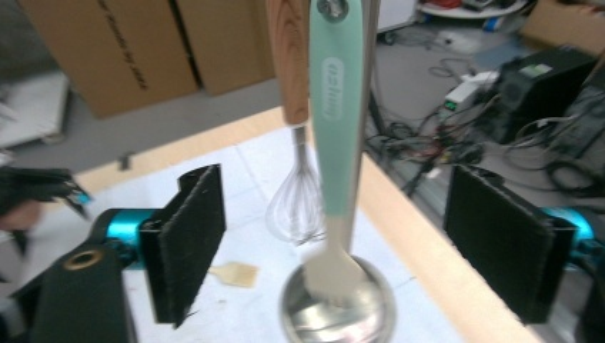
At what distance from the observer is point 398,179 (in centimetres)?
136.9

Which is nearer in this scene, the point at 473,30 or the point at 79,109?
the point at 79,109

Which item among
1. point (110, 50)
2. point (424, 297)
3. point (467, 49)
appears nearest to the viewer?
point (424, 297)

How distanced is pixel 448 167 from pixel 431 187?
0.508 ft

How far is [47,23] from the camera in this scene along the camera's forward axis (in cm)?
143.5

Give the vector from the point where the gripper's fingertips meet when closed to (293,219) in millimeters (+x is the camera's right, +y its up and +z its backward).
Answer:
(-25, -71, -387)

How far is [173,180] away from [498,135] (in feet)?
4.890

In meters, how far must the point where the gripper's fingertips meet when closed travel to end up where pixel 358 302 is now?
0.331

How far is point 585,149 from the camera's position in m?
1.324

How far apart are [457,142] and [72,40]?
1.949 meters

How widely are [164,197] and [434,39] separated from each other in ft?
7.787

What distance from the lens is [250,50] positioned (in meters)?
1.853

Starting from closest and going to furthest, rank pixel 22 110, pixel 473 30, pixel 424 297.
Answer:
pixel 424 297 < pixel 22 110 < pixel 473 30

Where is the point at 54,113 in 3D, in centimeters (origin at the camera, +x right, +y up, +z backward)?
(-142.6, 32.9, -176.8)

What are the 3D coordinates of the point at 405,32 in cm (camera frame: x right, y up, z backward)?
(80.9, 109.1, -243.0)

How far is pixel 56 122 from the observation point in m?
1.707

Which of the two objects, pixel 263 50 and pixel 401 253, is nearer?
pixel 401 253

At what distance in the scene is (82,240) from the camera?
497 mm

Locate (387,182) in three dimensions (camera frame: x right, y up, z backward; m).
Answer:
(0.152, -0.020, -0.561)

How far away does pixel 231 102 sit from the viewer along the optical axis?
187.4 centimetres

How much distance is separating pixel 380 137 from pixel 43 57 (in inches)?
96.81

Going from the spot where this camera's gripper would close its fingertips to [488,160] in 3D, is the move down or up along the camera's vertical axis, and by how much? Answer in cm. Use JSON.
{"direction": "up", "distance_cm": 5.4}

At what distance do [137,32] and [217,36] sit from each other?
0.406 meters

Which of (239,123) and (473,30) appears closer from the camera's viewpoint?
(239,123)

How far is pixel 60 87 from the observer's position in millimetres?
1980

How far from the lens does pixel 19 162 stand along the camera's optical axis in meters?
1.599

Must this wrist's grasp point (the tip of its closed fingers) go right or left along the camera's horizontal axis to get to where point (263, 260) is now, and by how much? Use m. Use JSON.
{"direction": "left", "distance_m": 0.067}
